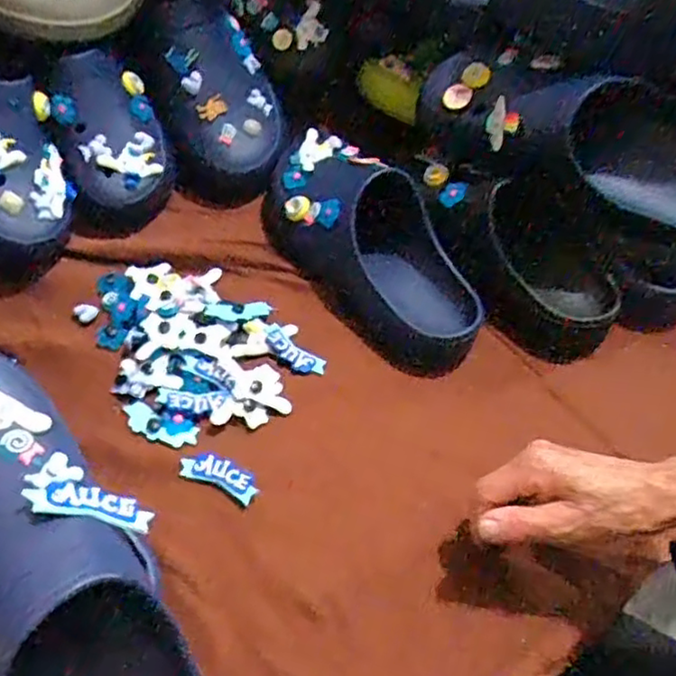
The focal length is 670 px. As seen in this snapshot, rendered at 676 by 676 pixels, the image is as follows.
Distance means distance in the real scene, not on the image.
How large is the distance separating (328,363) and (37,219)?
0.925ft

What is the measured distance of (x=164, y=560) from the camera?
46.0cm

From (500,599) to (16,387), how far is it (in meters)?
0.337

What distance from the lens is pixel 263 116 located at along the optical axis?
66.1 centimetres

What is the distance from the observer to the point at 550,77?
0.584m

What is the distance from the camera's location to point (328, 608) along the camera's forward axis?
45.5 cm

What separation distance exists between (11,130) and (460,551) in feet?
1.651

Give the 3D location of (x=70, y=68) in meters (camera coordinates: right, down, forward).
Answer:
(-0.239, -0.241, 0.597)

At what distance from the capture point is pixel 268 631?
0.443m

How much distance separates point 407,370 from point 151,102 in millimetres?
357

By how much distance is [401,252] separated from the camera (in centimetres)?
61.2

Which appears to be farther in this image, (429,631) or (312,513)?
(312,513)

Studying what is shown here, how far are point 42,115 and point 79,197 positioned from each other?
0.246 feet

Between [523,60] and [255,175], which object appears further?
[255,175]

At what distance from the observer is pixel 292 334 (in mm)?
582

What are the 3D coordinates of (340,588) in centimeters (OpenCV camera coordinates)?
(0.2, 17.2, 46.4)

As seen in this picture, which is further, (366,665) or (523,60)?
(523,60)

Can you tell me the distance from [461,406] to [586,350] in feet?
0.486

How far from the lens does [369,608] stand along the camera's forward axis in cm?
45.6

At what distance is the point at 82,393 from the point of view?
1.758 ft

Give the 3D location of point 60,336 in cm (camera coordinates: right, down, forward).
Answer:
(-23.7, -0.2, 57.1)

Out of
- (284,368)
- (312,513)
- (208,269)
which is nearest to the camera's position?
(312,513)

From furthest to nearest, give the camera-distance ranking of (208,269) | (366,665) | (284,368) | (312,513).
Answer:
(208,269) > (284,368) > (312,513) > (366,665)
